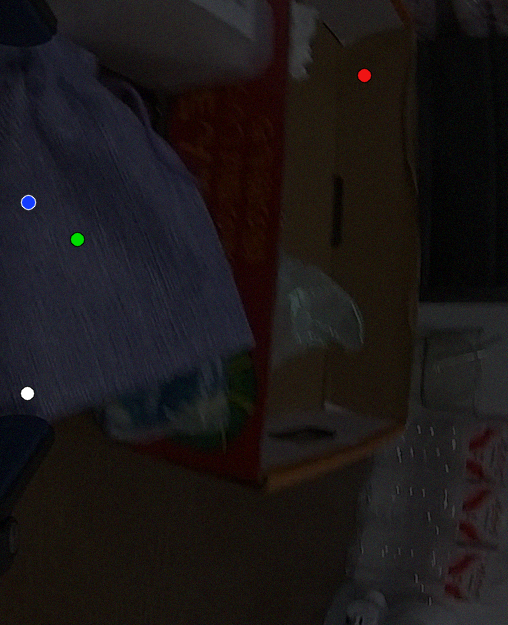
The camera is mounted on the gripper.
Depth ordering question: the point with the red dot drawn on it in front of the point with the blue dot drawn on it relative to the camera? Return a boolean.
False
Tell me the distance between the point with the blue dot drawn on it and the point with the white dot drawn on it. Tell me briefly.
About 2.5 inches apart.
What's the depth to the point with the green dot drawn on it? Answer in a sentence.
The depth is 7.3 inches.
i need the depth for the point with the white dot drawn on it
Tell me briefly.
6.8 inches or so.
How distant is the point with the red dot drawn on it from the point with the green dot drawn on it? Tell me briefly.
approx 13.8 inches
